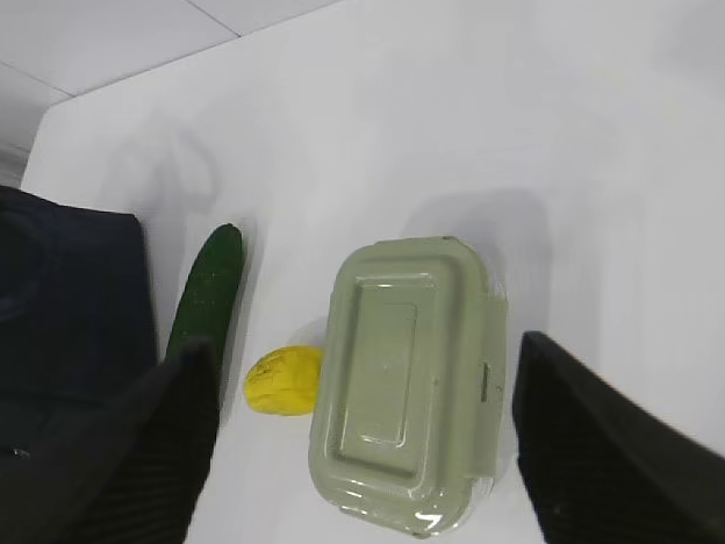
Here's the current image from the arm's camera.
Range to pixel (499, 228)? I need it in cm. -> 34.7 centimetres
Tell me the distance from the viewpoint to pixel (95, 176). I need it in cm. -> 73.8 centimetres
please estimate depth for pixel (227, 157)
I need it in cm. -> 55.8 centimetres
